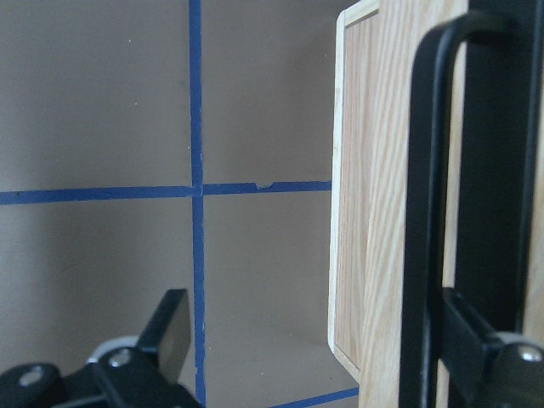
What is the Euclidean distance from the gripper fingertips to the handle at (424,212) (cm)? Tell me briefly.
The handle at (424,212) lies roughly 6 centimetres from the fingertips.
